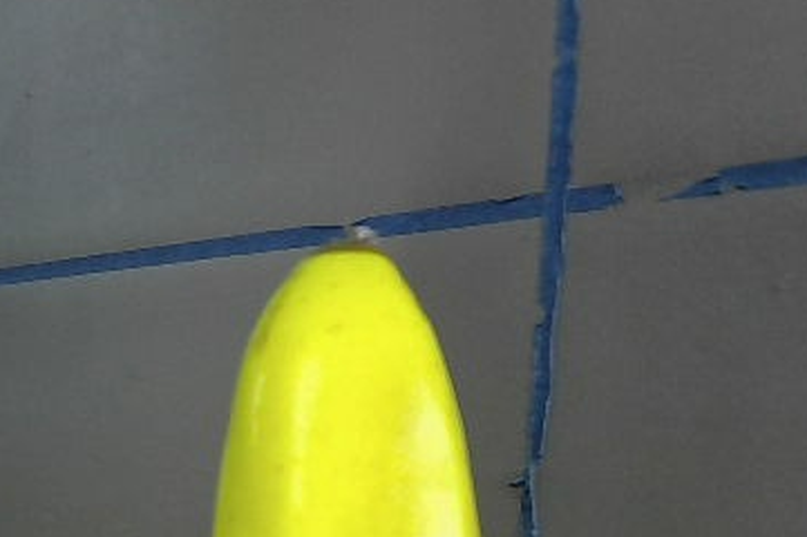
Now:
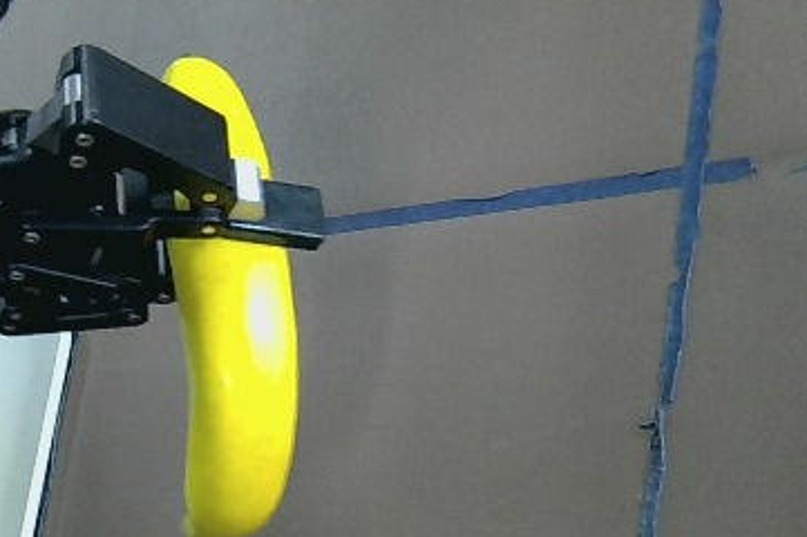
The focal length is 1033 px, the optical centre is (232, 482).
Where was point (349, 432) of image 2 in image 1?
[202, 487]
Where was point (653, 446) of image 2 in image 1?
[524, 507]
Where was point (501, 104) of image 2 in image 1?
[351, 120]
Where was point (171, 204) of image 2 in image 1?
moved
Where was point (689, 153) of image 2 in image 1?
[551, 178]
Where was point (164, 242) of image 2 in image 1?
moved
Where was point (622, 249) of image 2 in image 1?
[484, 285]
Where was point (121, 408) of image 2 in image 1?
out of view
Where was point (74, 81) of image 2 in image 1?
moved
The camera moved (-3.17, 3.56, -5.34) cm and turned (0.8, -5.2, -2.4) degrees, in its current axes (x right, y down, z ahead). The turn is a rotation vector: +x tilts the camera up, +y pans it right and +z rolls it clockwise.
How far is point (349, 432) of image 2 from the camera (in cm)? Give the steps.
In image 1: (202, 487)
Lens distortion: small
Without the rotation = (202, 487) rotated by (-0.8, 5.2, 2.4) degrees = (295, 502)
Parallax in y = 502 − 432 = 70 px
Pixels from centre = 502 − 482 = 20 px
Depth = (focal length × move down − pixels from centre × move ahead) / parallax = (1033 × 3.56 − 20 × (-5.34)) / 70 = (3677.48 − (-106.8)) / 70 = 3784.28 / 70 = 54.1 cm
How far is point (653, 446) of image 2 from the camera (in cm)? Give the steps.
In image 1: (524, 507)
Lens distortion: small
Without the rotation = (524, 507) rotated by (-0.8, 5.2, 2.4) degrees = (627, 537)
Parallax in y = 537 − 446 = 91 px
Pixels from centre = 537 − 482 = 55 px
Depth = (focal length × move down − pixels from centre × move ahead) / parallax = (1033 × 3.56 − 55 × (-5.34)) / 91 = (3677.48 − (-293.7)) / 91 = 3971.18 / 91 = 43.6 cm
